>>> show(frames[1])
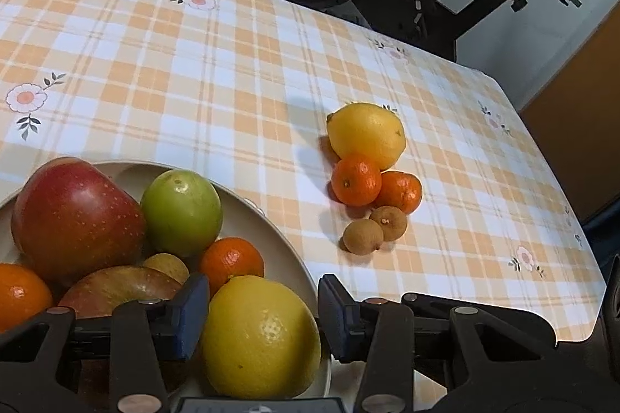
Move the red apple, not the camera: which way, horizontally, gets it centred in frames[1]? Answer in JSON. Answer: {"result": "right"}
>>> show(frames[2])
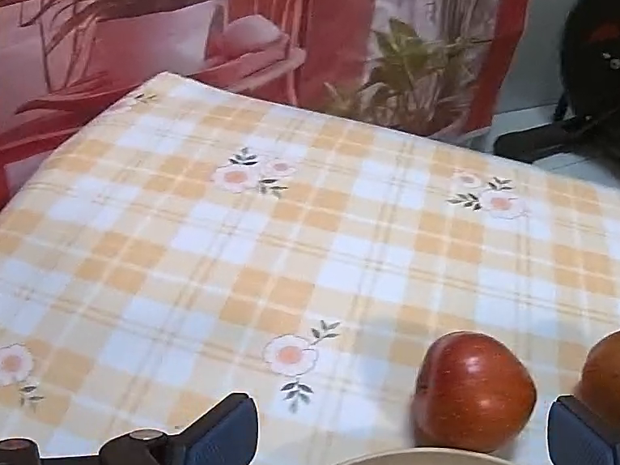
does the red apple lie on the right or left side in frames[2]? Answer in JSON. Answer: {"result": "right"}
